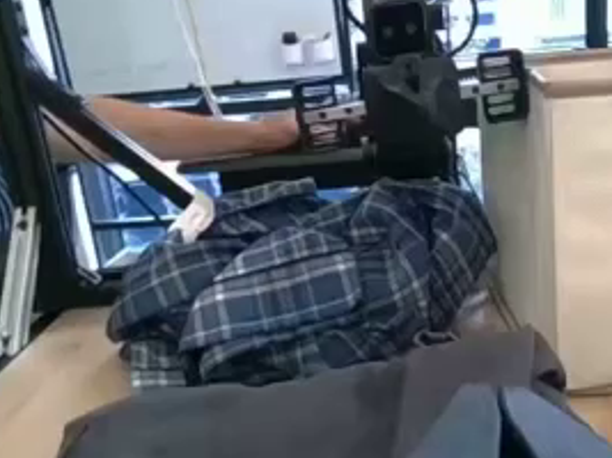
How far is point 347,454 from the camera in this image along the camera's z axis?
0.309m

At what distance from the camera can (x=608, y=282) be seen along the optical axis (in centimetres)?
45.1

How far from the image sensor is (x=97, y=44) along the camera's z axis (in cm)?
361.0

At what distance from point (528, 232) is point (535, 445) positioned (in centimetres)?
43.3

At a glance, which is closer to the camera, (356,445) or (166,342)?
(356,445)

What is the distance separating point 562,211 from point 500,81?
0.164 metres

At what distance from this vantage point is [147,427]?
36.7 cm

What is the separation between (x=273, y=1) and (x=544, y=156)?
3078 millimetres

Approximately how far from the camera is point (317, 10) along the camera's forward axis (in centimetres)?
331.8

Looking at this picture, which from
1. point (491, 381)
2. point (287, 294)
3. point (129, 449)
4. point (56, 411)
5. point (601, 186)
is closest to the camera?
point (491, 381)

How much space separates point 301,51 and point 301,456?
10.433ft

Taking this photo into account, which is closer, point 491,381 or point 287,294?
point 491,381

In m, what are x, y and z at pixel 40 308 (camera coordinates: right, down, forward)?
(-0.267, 0.083, 0.811)

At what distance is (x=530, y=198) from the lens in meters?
0.484

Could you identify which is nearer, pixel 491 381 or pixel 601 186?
pixel 491 381

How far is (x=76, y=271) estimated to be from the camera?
815 mm

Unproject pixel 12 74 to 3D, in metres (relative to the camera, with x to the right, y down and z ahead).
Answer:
(-0.264, -0.140, 0.750)

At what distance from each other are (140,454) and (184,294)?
0.622 ft

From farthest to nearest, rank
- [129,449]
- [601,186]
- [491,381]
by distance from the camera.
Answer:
1. [601,186]
2. [129,449]
3. [491,381]

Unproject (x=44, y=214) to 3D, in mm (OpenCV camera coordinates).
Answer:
(-252, -12, 788)

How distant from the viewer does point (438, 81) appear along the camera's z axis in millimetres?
547

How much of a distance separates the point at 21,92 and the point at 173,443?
0.501 metres

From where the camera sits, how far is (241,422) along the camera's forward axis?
1.151ft
